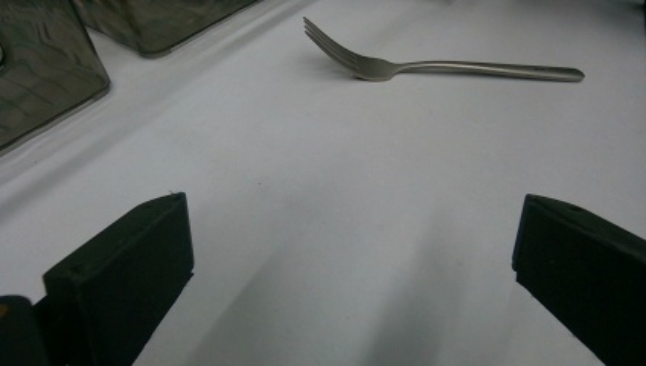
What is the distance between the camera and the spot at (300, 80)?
Roughly 19.2 cm.
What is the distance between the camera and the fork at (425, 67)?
Roughly 20.9 cm.
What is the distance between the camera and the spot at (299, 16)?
Roughly 23.7 cm.
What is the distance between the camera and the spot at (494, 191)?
Roughly 15.5 cm.
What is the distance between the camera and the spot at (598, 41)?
Roughly 25.5 cm.
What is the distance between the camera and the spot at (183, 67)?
Roughly 19.0 cm.
